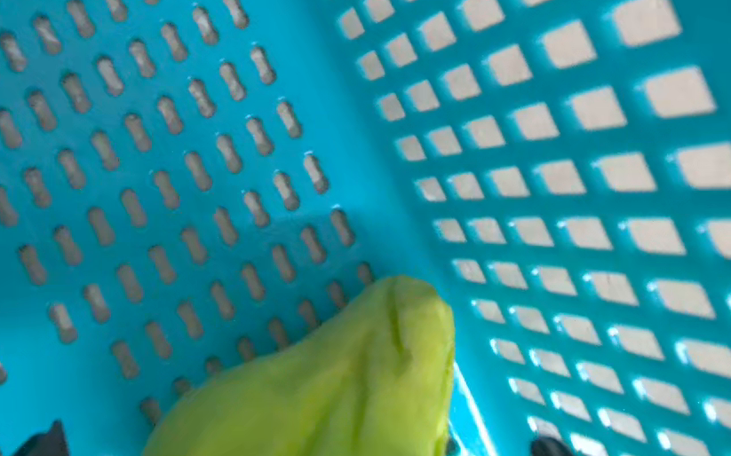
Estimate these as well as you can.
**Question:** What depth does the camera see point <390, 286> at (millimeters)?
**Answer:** About 149 mm.

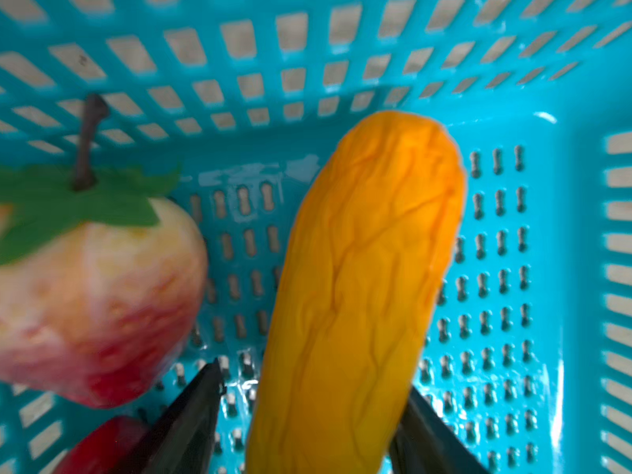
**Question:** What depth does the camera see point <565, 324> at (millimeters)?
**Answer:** About 117 mm.

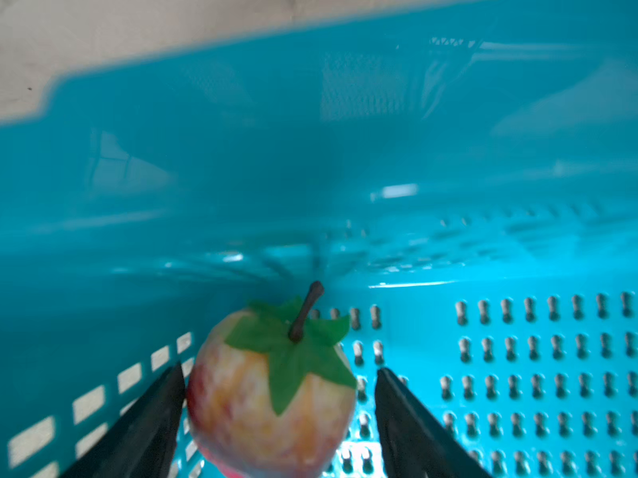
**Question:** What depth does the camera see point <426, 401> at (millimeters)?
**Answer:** About 129 mm.

